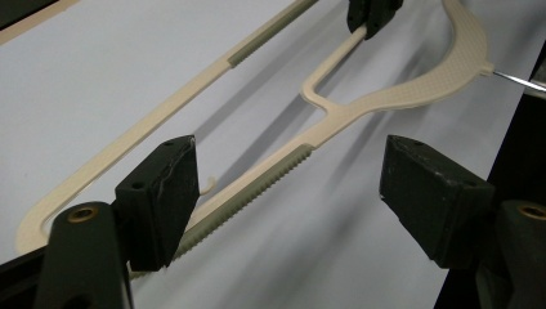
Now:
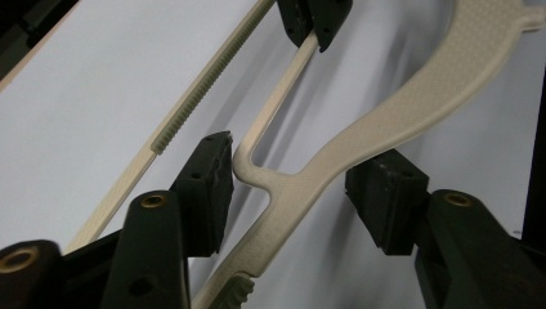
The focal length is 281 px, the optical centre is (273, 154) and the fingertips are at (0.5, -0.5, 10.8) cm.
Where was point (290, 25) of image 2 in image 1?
[352, 14]
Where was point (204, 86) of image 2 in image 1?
[268, 34]
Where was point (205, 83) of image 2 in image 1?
[269, 32]
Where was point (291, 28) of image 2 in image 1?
[352, 17]
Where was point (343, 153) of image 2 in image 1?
[373, 102]
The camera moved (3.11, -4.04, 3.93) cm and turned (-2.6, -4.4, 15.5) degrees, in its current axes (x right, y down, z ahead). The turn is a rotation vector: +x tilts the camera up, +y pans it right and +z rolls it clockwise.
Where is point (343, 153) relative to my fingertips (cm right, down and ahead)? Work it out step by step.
In image 1: (373, 102)
Lens distortion: small
With the camera's turn undone = (373, 102) rotated by (2.6, 4.4, -15.5) degrees = (379, 58)
Disparity in y = 58 - 153 = -95 px
Pixels from centre = 58 - 154 = -96 px
Depth = (focal length · move down - pixels from centre · move ahead) / disparity = (281 · (-4.04) - (-96) · 3.93) / (-95) = (-1135.24 - (-377.28)) / (-95) = -757.96 / (-95) = 8.0 cm
Right of the camera = (x - centre x) · depth / focal length = (343 - 273) · 8.0 / 281 = 2.0 cm
Down from the camera = (y - centre y) · depth / focal length = (153 - 154) · 8.0 / 281 = 0.0 cm
From the fingertips = (right, down, depth) - fingertips = (2.0, 0.0, 8.0) - (0.5, -0.5, 10.8) = (1.5, 0.5, -2.8) cm
Between the fingers? maybe
